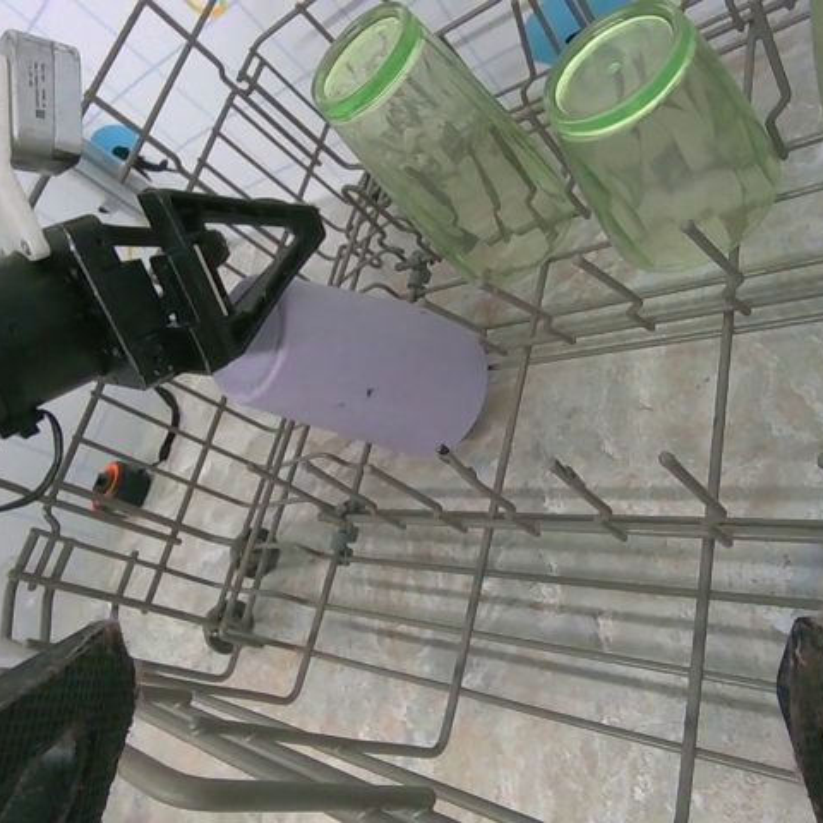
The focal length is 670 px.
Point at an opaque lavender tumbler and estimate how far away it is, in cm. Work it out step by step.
Location: (362, 367)
Edges: (336, 431), (377, 297)
Apparent size = √((377 - 336)² + (431 - 297)²) = 140 px
True size ≈ 6.9 cm
Depth = focal length · true size / apparent size = 670 · 6.9 / 140 = 33.0 cm
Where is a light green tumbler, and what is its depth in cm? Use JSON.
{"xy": [664, 141], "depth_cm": 26.0}
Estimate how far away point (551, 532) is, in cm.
34.7
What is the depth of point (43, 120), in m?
0.24
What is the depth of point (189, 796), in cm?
13.0
